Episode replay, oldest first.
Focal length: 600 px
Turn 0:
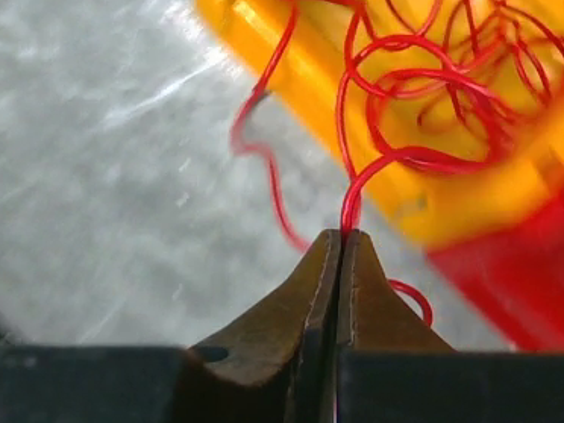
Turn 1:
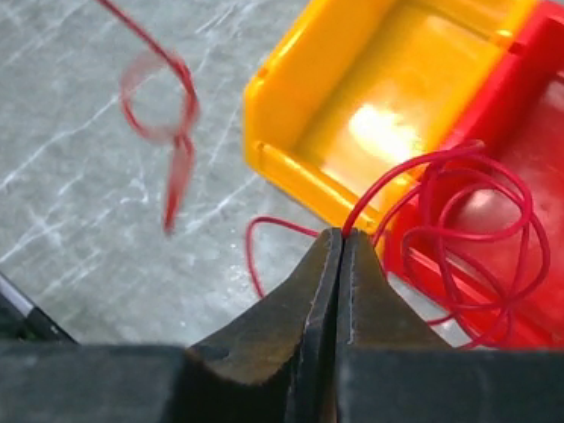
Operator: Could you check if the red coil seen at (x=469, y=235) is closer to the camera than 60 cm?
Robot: Yep.
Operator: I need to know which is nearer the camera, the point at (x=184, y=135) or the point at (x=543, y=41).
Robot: The point at (x=543, y=41).
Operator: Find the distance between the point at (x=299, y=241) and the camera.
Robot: About 42.8 cm.
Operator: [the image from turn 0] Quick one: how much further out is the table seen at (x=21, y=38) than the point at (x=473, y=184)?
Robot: About 10.0 cm.
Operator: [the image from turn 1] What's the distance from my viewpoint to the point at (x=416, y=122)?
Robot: About 40.6 cm.
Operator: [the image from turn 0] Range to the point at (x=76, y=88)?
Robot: About 27.3 cm.
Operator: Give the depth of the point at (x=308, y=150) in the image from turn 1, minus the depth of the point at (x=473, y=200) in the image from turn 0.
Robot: 26.2 cm.
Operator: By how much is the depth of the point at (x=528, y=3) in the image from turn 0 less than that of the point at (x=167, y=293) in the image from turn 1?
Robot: 25.5 cm.
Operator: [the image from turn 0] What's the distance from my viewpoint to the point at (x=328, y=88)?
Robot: About 19.6 cm.
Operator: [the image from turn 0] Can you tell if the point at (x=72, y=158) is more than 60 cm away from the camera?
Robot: Nope.
